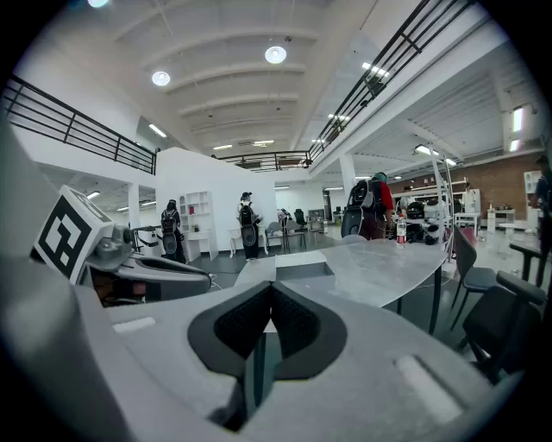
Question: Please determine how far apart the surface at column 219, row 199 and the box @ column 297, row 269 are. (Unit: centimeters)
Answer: Around 353.1 centimeters.

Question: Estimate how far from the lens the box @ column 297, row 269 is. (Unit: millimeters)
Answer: That's 585 millimeters.

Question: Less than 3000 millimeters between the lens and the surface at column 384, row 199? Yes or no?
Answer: Yes

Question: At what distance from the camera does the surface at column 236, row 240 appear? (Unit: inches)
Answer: Close to 141.9 inches.

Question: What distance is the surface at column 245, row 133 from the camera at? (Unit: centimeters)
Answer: Close to 567.6 centimeters.

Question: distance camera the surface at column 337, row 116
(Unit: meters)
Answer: The surface at column 337, row 116 sits about 2.846 meters away.

